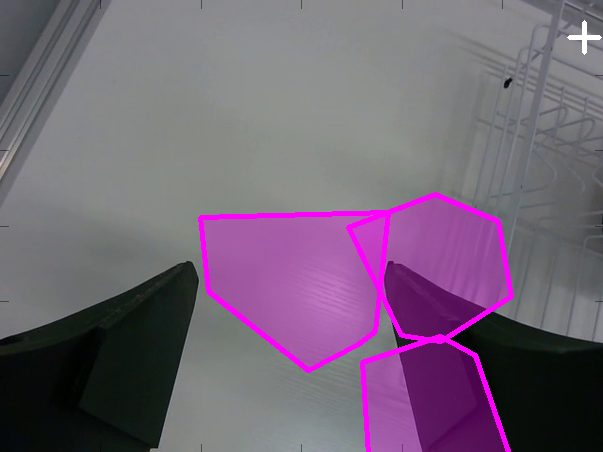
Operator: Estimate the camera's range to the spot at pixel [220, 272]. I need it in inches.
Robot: approx. 13.8 inches
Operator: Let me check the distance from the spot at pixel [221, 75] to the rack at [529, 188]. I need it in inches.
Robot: approx. 14.1 inches
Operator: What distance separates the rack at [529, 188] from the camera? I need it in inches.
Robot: approx. 16.3 inches
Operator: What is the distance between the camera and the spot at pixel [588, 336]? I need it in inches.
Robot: approx. 15.7 inches
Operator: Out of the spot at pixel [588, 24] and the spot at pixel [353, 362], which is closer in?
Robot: the spot at pixel [353, 362]
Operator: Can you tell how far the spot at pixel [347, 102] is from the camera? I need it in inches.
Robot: approx. 15.6 inches
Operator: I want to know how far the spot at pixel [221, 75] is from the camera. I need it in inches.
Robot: approx. 14.9 inches
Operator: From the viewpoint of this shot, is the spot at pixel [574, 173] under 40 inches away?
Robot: yes
